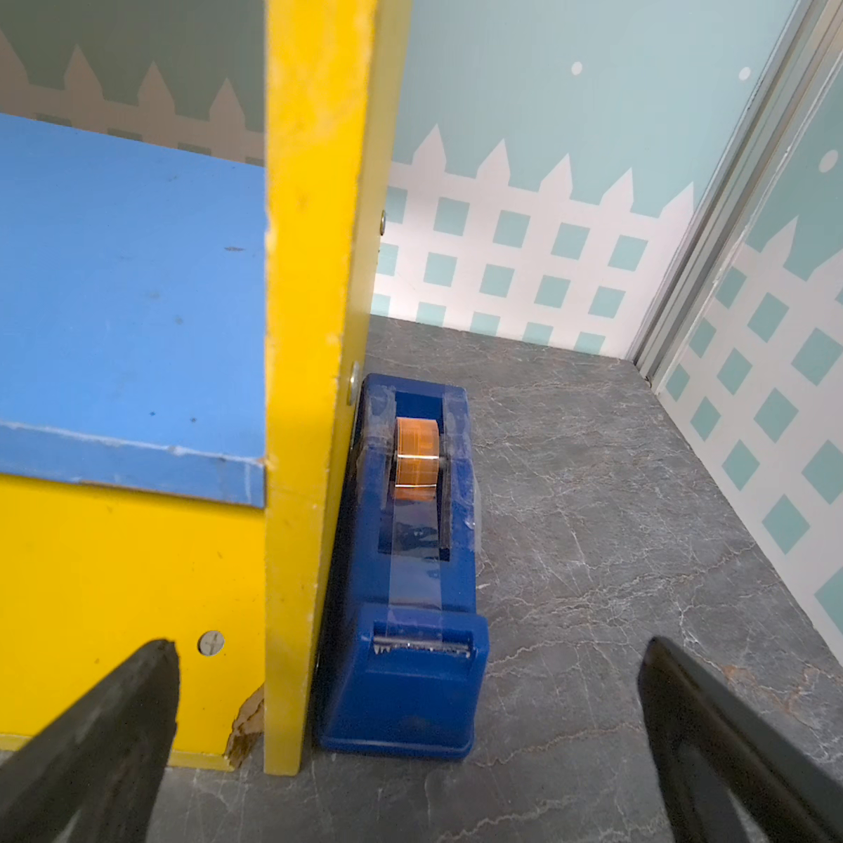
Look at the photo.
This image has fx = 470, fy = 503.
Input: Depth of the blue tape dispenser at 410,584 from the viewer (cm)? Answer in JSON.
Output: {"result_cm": 17.9}
